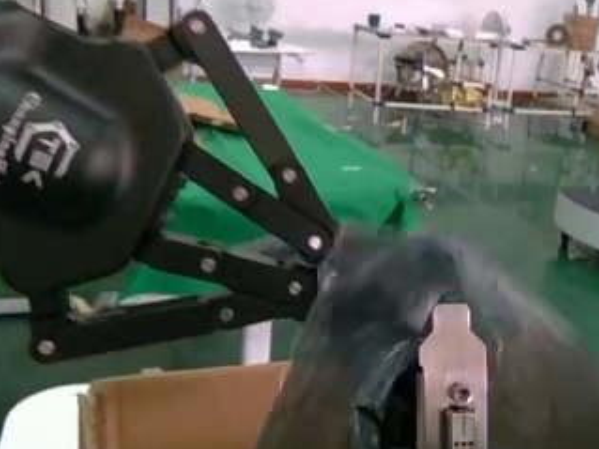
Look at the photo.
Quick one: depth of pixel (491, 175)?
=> 4.347 meters
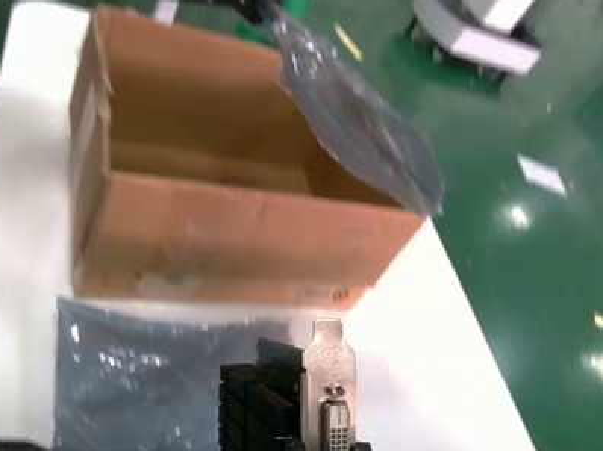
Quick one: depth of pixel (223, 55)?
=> 0.658 meters
